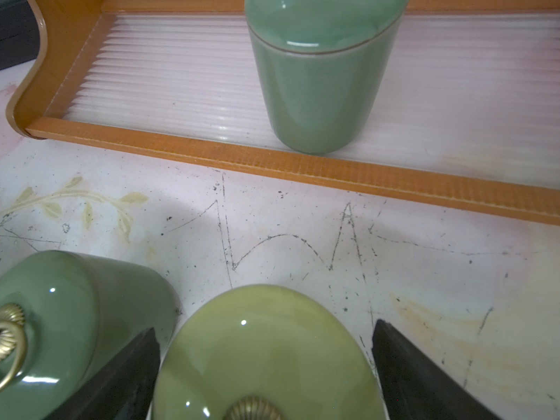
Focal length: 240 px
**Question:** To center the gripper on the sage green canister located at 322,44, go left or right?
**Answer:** Right.

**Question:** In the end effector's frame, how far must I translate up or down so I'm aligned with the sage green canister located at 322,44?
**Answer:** 10.1 cm up.

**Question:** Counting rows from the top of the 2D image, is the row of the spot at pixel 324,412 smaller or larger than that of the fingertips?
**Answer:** Larger.

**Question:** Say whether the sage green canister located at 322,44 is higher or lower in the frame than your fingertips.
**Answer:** Higher.

